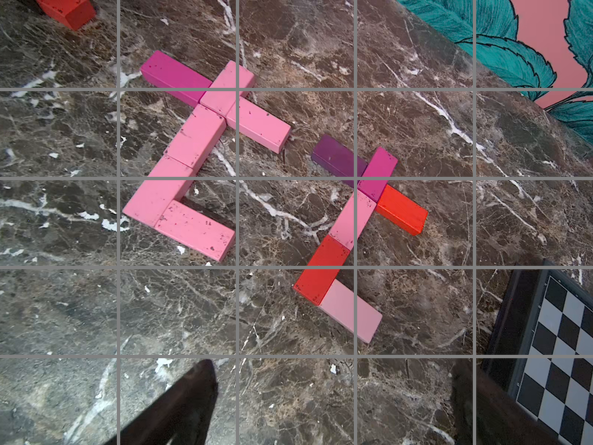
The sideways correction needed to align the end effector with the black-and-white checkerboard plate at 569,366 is 10.1 inches right.
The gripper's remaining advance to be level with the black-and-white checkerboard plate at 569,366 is 4.8 inches.
